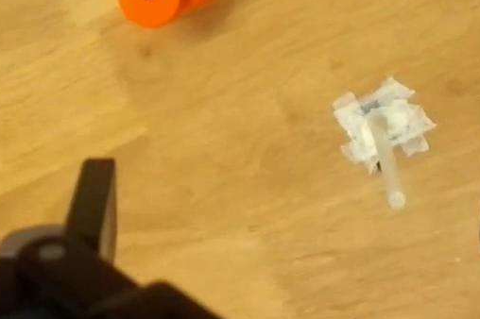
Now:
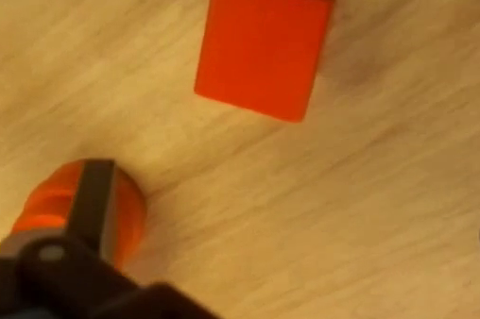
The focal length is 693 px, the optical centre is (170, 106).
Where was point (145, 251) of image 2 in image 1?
[214, 5]
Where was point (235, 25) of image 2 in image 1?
out of view
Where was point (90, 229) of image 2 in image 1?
on the gripper
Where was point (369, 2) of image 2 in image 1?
out of view
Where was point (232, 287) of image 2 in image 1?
[261, 37]
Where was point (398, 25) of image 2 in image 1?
out of view
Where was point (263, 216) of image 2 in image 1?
out of view
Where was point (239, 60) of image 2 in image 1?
out of view
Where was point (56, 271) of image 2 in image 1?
on the gripper
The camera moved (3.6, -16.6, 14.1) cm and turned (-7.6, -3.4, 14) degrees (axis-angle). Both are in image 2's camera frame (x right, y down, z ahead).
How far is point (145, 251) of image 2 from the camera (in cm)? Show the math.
Same point in image 1: (214, 5)
Lens distortion: small
Corrected for the turn = (214, 5) rotated by (7.6, 3.4, -14) degrees = (219, -104)
Disparity in y = -104 - 251 = -355 px
Pixels from centre = -104 - 106 = -210 px
Depth = (focal length * move down - pixels from centre * move ahead) / disparity = (693 * (-16.6) - (-210) * 14.1) / (-355) = (-11503.8 - (-2961)) / (-355) = -8542.8 / (-355) = 24.1 cm
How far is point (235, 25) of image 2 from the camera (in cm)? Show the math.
Same point in image 1: out of view, so can't triangulate
Depth by eye: about 16.3 cm
